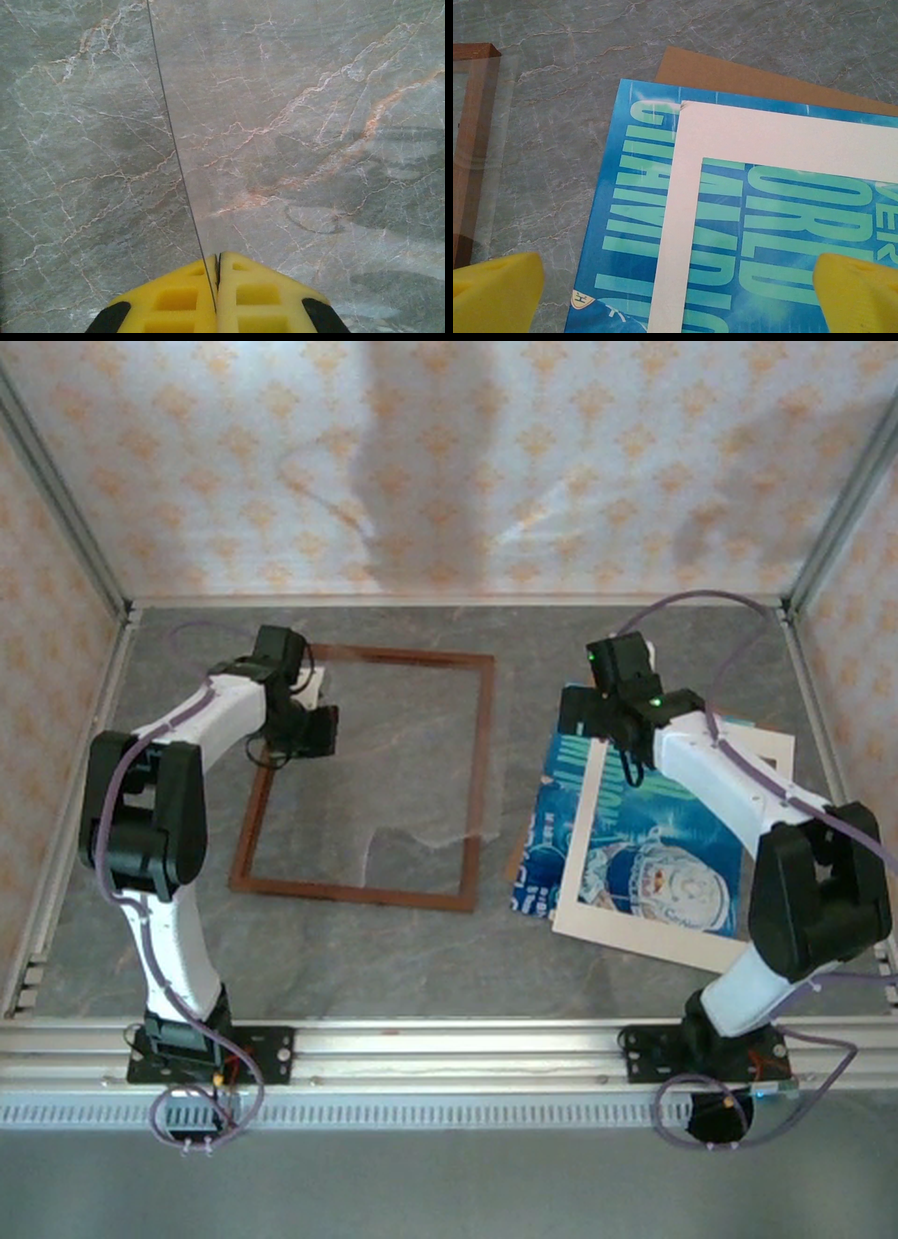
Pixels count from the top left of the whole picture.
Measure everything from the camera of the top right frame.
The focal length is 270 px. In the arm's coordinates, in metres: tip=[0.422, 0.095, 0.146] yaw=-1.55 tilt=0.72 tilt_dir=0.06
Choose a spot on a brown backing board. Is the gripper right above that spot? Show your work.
Brown backing board: pixel (731, 73)
Where the gripper would land: (684, 250)
Error right in the image: about 0.045 m
Error up in the image: about 0.158 m
Image right, in the arm's axes = (cos(yaw), sin(yaw)) = (cos(-1.55), sin(-1.55)) = (0.021, -1.000)
Image up, in the arm's axes = (-sin(yaw), cos(yaw)) = (1.000, 0.021)
Move = error right * image right + error up * image up = 0.045 * (0.021, -1.000) + 0.158 * (1.000, 0.021) = (0.159, -0.042) m
New position = tip + move = (0.422, 0.095) + (0.159, -0.042) = (0.581, 0.053) m
Length of the move = sqrt(0.159^2 + (-0.042)^2) = 0.164 m
Lined up (within 0.02 m)? 0.164 >= 0.02, so no
